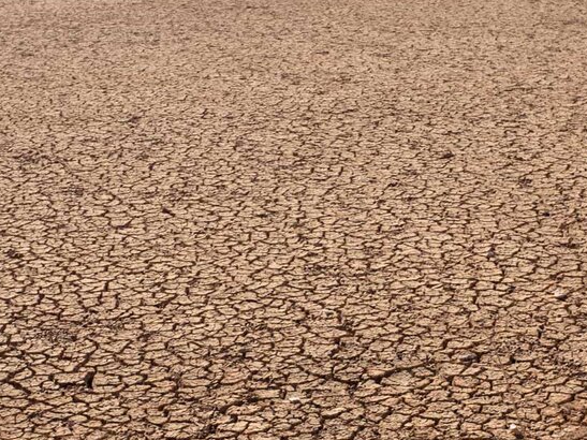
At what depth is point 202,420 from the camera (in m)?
4.68

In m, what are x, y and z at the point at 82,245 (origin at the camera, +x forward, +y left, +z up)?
(6.36, 0.99, -0.12)

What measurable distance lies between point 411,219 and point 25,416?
8.29 ft

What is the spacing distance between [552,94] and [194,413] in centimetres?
504

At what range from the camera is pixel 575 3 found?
12.7 metres

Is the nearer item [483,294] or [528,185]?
[483,294]

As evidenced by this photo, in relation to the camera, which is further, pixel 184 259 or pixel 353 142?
pixel 353 142

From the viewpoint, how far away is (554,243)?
626 centimetres

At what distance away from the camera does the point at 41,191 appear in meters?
7.17

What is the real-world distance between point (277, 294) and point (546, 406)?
141cm

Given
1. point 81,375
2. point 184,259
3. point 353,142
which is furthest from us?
point 353,142

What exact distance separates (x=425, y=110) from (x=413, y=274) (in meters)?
2.97

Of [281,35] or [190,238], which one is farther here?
[281,35]

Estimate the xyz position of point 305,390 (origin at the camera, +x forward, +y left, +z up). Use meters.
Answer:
(4.88, -0.04, -0.61)

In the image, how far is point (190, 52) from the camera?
10.8 m

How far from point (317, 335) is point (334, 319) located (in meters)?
0.17

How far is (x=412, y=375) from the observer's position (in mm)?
4982

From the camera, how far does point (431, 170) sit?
7.40 meters

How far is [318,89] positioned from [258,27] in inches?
105

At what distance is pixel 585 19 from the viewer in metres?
11.8

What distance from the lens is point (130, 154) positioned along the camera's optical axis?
7.83 m

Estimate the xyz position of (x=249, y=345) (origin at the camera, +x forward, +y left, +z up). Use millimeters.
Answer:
(5240, 171, -485)

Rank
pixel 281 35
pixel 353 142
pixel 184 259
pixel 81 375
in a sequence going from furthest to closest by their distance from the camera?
pixel 281 35 → pixel 353 142 → pixel 184 259 → pixel 81 375
